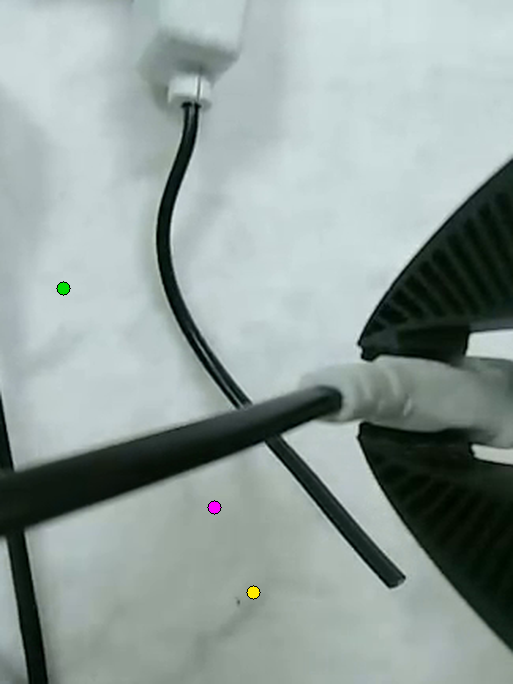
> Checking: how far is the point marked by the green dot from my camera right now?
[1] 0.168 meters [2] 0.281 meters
[1] 0.168 meters
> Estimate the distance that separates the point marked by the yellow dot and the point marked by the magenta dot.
0.024 meters
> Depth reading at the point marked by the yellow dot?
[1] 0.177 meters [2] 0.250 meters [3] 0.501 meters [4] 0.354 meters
[1] 0.177 meters
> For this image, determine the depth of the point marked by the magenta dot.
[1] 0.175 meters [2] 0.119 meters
[1] 0.175 meters
